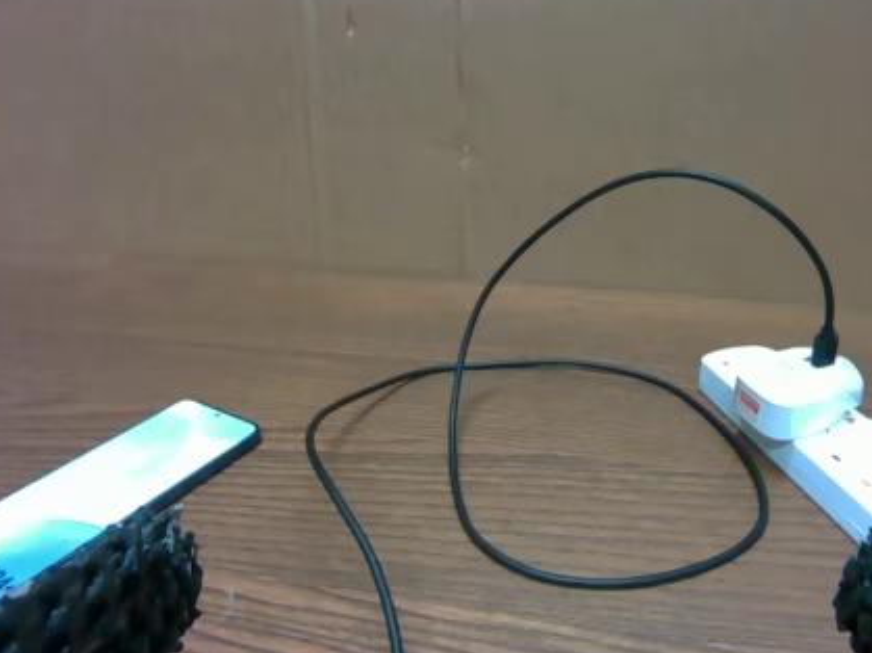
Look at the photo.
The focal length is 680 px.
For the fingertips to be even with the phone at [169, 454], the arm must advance 24.9 cm.
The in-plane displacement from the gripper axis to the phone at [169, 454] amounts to 21.6 cm to the left and 17.0 cm down.
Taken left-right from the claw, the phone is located 21.6 cm to the left.
